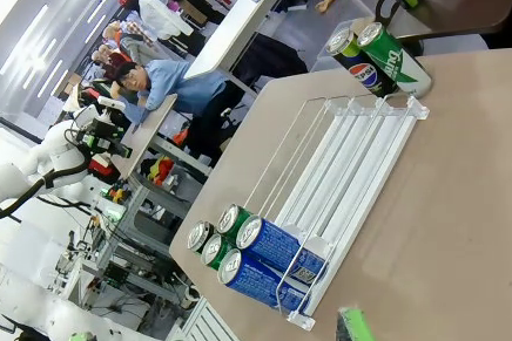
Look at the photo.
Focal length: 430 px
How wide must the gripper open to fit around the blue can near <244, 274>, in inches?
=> 1.9 in
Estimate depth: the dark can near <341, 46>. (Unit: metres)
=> 0.650 m
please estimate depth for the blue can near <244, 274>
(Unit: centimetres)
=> 55.9 cm
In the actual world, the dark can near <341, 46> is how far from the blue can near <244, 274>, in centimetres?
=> 39.8 cm
